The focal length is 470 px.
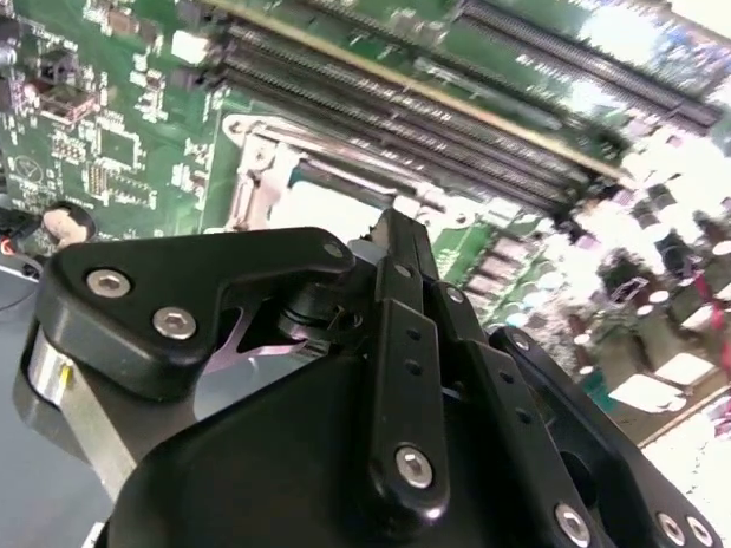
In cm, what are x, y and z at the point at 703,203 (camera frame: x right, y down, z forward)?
(12.4, -2.6, 17.1)

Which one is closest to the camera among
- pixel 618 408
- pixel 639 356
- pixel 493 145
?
pixel 493 145

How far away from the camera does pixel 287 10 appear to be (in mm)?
133

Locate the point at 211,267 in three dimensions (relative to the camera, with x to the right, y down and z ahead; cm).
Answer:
(-2.8, -0.1, 8.7)

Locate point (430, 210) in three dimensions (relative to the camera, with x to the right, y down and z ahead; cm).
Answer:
(2.5, -2.5, 18.4)

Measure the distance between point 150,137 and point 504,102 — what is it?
5.30 inches

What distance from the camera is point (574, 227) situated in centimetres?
16.8

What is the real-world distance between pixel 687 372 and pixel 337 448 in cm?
17.8

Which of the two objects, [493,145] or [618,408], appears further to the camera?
[618,408]

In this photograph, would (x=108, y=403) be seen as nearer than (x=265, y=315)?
Yes

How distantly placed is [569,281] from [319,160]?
117mm

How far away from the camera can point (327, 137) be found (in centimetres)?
17.2

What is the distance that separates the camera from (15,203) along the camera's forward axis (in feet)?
0.71

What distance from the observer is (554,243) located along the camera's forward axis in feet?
0.62

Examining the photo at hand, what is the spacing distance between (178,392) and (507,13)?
5.26 inches

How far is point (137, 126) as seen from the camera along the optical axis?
0.18 metres

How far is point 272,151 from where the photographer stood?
17.5cm

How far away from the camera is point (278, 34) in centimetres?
14.9

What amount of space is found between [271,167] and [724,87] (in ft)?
0.50

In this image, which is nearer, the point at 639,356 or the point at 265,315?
the point at 265,315

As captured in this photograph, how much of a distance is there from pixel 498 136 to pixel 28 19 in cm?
17.0

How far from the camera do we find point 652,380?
7.52 inches

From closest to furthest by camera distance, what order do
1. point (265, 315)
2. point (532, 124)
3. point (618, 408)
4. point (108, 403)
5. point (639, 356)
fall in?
1. point (108, 403)
2. point (265, 315)
3. point (532, 124)
4. point (639, 356)
5. point (618, 408)
